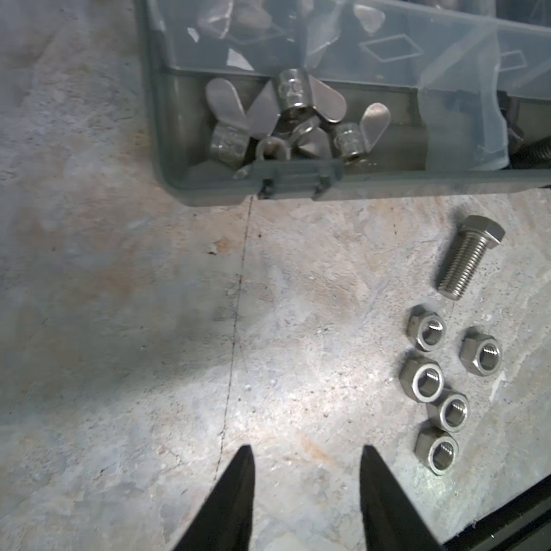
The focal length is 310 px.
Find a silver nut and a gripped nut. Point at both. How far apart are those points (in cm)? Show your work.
Silver nut: pixel (421, 377), depth ≈ 20.0 cm
Gripped nut: pixel (437, 446), depth ≈ 20.3 cm
Gap in the image plane ≈ 4.4 cm
Depth gap = 20.3 - 20.0 = 0.3 cm
Total distance = √(gap in the image plane² + depth gap²) = √(4.4² + 0.3²) = 4.4 cm
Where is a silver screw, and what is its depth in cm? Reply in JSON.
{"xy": [483, 234], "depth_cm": 19.2}
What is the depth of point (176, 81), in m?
0.150
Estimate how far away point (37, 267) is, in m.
0.140
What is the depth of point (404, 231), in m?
0.198
